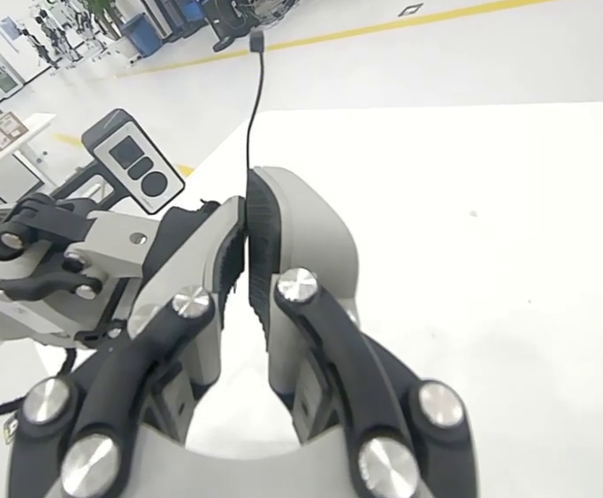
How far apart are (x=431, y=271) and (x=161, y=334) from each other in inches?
13.74

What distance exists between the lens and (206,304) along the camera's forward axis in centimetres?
8.5

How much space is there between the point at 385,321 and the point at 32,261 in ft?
1.002

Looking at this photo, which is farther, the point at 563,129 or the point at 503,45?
the point at 503,45

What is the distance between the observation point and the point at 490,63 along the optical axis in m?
1.790

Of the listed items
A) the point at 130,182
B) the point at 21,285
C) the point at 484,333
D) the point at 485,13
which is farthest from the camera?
the point at 485,13

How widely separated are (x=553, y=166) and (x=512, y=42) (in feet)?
5.891

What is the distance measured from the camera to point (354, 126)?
1.982ft

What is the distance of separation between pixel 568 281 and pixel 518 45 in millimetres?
1878

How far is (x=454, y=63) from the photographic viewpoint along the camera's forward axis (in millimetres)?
1896

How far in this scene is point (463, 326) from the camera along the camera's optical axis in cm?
35.4

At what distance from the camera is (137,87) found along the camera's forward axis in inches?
160.64

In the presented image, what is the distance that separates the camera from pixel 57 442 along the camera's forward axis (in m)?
0.066

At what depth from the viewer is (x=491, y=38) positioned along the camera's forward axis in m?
1.896

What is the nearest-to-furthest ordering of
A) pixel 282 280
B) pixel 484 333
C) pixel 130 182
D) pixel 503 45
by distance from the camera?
pixel 282 280, pixel 130 182, pixel 484 333, pixel 503 45

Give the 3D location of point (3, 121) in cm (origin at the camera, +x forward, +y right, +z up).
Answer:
(224.6, -197.6, 83.3)

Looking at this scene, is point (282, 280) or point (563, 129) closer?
point (282, 280)

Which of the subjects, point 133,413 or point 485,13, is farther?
point 485,13

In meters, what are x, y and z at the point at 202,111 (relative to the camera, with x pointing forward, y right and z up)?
(2.788, -0.761, 1.049)

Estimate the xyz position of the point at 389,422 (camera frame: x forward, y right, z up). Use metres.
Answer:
(0.069, 0.013, -0.026)

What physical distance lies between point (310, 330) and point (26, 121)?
324.6cm

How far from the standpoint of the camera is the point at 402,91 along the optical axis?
1.930 m

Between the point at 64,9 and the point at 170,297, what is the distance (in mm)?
6630
